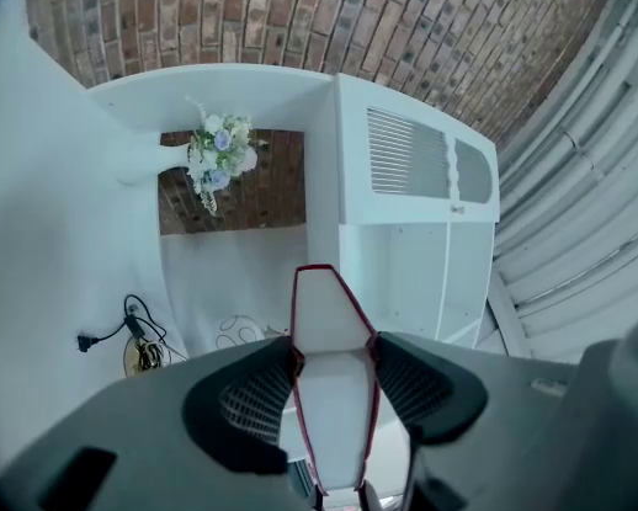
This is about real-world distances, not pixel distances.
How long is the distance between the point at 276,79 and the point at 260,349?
0.42 meters

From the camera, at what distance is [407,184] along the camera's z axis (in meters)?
0.35

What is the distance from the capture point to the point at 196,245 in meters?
0.93

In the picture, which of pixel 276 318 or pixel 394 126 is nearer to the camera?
pixel 394 126

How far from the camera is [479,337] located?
1033 mm

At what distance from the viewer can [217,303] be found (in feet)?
2.68

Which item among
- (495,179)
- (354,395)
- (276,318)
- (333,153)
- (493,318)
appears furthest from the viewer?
(493,318)

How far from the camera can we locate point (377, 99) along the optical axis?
0.30 meters

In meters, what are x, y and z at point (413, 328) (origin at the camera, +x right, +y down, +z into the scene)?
(0.323, 0.256, 0.580)

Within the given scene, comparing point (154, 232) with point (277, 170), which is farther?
point (277, 170)

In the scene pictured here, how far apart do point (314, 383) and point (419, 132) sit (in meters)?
0.50

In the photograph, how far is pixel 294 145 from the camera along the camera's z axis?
2.116ft

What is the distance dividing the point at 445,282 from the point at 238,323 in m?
0.54

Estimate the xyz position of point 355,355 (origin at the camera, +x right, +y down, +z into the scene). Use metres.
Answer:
(0.018, 0.051, 0.087)

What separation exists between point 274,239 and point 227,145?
2.393 ft

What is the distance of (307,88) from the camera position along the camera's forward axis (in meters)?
0.30

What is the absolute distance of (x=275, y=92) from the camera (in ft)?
1.00

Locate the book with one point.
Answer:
(330, 312)
